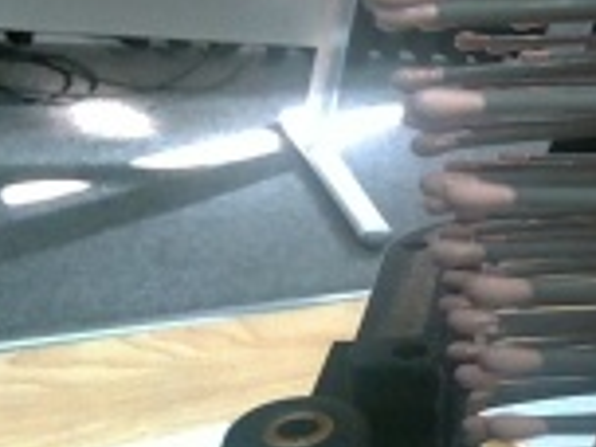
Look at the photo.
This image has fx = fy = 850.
Q1. Looking at this photo, what's the depth of the surface at (241, 370) (m)?
A1. 0.49 metres

Q2. The surface at (131, 60) vs the surface at (323, 9): how much deeper into the scene is the first (m)?
A2. 0.38 metres

Q3. Depth comparison between the surface at (127, 307) and the surface at (229, 25): which is farther?
A3. The surface at (229, 25)

Q4. Please compute the straight-line distance between the surface at (127, 307) and the surface at (5, 72). (Unit: m)
A4. 0.82 metres

